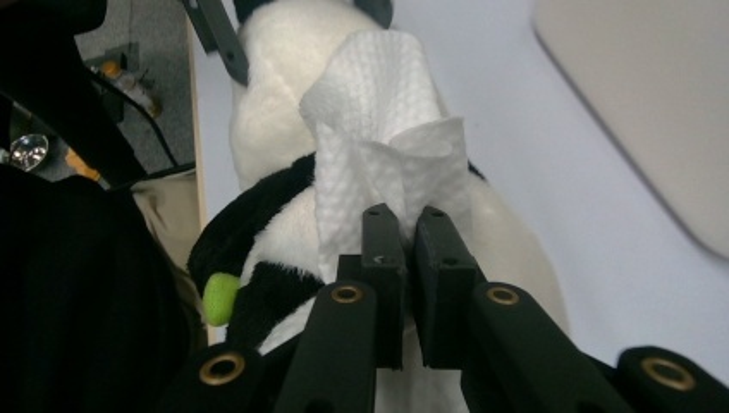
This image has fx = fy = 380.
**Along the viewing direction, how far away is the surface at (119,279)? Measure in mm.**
321 mm or so.

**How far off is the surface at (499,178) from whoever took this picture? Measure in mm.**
Depth: 261 mm.

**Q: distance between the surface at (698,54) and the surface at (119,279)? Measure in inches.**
It comes to 17 in.

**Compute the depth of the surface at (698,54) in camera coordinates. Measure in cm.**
About 18 cm from the camera.

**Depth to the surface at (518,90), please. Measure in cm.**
That's 29 cm.

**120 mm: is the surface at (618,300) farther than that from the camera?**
yes

